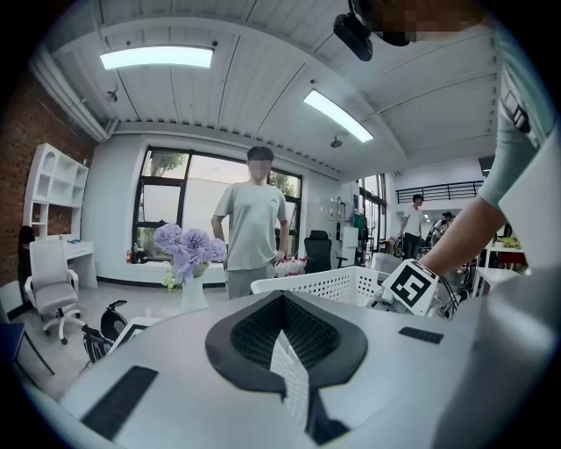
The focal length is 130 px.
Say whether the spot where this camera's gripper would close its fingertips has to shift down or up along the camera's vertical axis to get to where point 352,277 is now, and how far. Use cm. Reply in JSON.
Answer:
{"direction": "down", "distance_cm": 11.2}

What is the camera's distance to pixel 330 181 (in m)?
3.497

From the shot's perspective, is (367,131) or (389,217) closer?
(367,131)

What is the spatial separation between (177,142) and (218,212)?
220.9cm

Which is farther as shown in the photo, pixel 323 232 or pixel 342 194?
pixel 342 194

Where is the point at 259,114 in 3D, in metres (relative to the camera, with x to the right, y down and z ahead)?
(-0.333, -1.790, 1.719)

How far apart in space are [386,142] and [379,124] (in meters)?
0.767

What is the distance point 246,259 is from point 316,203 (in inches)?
91.41

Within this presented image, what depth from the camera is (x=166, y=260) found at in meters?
2.031

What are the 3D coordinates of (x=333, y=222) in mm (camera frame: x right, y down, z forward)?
(1237, -108, 2938)

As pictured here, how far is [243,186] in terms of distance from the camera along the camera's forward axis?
96.3 centimetres

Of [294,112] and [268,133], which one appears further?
[268,133]

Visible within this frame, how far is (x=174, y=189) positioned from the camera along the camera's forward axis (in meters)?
2.084

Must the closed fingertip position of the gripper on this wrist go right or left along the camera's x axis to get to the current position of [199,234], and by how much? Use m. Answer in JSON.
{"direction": "left", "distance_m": 0.173}

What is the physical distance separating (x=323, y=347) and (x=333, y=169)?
158.39 inches

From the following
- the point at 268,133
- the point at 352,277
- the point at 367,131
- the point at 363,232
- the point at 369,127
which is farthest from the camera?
the point at 363,232

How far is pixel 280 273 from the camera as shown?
2586mm

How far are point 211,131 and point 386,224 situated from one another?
21.692 feet

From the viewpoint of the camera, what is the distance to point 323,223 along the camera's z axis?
2811 mm

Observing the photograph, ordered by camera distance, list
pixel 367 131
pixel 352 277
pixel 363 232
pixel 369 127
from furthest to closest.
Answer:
pixel 363 232, pixel 369 127, pixel 367 131, pixel 352 277

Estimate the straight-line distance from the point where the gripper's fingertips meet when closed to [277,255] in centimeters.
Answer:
103.4

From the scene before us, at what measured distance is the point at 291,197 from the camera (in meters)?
3.248

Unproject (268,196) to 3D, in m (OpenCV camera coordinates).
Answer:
(-0.088, -0.234, 1.010)

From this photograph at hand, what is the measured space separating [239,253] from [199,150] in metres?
2.493

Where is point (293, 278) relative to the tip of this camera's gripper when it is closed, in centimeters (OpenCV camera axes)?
(2.3, 6.6, 18.5)

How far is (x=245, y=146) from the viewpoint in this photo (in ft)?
7.649

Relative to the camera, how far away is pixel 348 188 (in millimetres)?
3900
